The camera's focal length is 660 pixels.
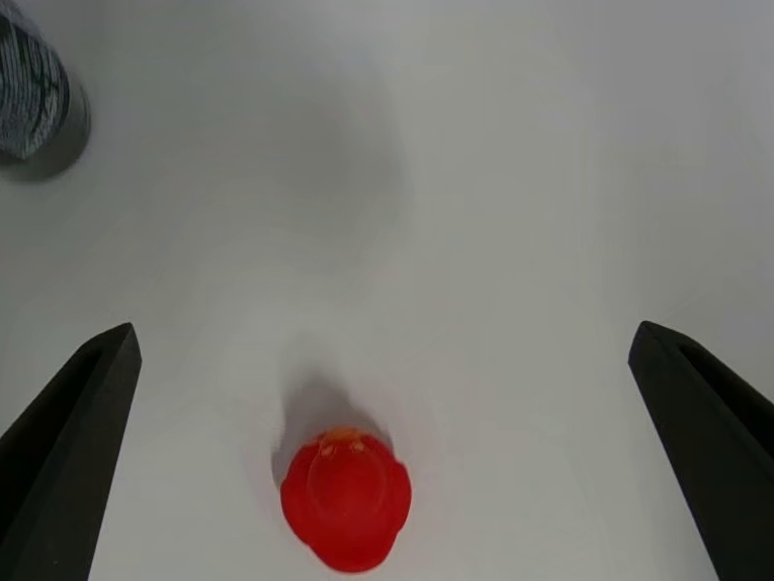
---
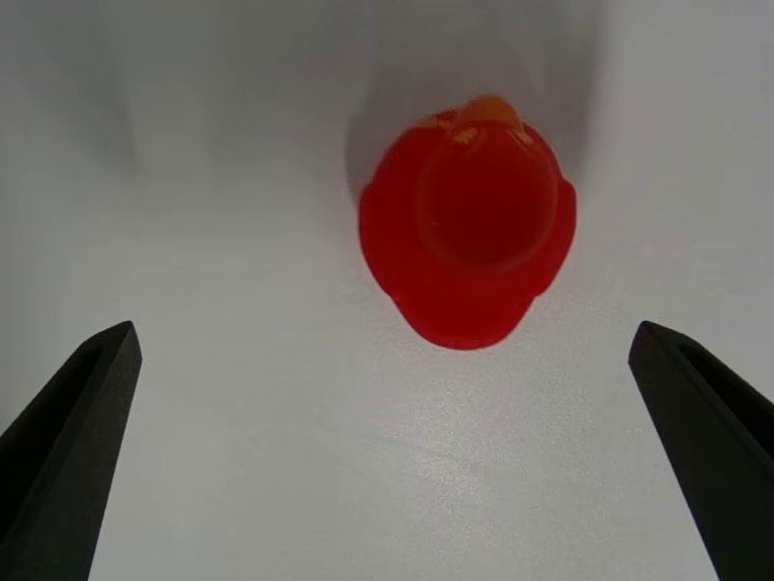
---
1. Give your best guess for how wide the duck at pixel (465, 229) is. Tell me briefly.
The duck at pixel (465, 229) has a width of 0.046 m.
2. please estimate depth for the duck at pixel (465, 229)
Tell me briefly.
In camera coordinates, the duck at pixel (465, 229) has a depth of 0.118 m.
